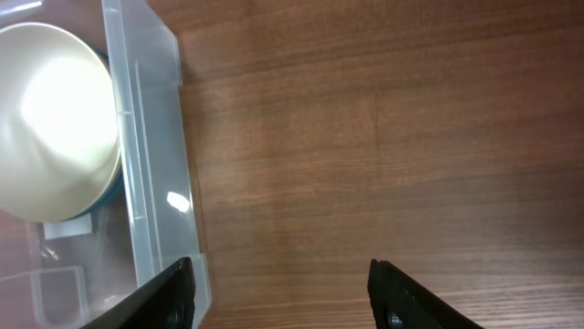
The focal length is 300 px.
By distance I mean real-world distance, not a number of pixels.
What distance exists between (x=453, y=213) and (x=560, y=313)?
0.140 m

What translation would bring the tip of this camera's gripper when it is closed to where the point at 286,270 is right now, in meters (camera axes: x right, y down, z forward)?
(-0.003, 0.086, 0.239)

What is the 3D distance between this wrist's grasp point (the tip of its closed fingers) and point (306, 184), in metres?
0.239

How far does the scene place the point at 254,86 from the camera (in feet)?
1.127

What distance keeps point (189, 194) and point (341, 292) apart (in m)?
0.203

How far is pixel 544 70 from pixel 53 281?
62.0 cm

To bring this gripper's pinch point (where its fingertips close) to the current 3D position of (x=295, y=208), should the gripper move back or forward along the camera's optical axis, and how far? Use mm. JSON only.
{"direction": "forward", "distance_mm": 239}

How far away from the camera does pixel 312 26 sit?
0.335 meters

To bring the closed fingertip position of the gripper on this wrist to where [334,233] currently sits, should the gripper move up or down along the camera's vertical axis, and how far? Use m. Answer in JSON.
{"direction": "down", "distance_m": 0.043}

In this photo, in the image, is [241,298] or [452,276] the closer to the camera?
[452,276]

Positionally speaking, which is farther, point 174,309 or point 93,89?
point 93,89

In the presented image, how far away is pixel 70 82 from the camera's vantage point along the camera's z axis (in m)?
0.330

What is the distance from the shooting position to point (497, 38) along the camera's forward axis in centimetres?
30.9

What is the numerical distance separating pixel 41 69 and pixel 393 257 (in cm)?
44.1

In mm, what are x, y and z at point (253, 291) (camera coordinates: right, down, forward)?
(-41, 147, 339)

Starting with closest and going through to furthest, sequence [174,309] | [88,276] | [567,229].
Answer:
[174,309] → [567,229] → [88,276]

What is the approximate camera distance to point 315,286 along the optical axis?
329 millimetres

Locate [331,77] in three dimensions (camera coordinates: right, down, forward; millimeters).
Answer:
(48, -96, 331)

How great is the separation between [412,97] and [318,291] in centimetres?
23.7

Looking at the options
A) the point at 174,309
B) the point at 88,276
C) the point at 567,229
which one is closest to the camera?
the point at 174,309

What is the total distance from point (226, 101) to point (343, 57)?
14.3 centimetres

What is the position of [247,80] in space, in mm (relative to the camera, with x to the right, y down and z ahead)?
(-48, -96, 345)

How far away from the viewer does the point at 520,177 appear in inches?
11.92

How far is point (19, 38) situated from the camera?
303 millimetres

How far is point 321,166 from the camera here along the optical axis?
33.1 cm

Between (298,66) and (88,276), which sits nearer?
(298,66)

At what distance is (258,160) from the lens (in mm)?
341
